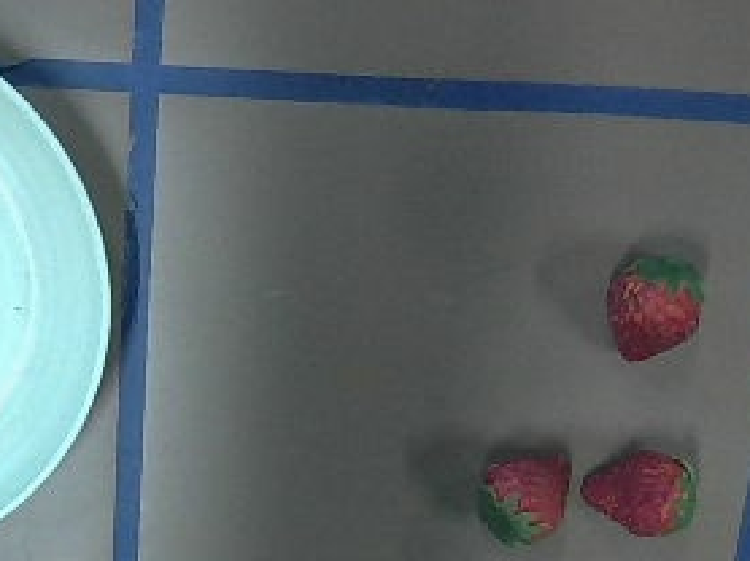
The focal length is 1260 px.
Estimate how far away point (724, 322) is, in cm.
45.6
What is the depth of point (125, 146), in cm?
44.4
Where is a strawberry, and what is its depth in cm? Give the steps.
Location: (651, 295)
Edge pixels: (655, 257), (655, 354)
Span in the image = 354 − 257 = 97 px
Real span ≈ 3.3 cm
Distance = focal length × real span ÷ span in the image = 1260 × 3.3 ÷ 97 = 42.9 cm
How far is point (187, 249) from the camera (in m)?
0.45
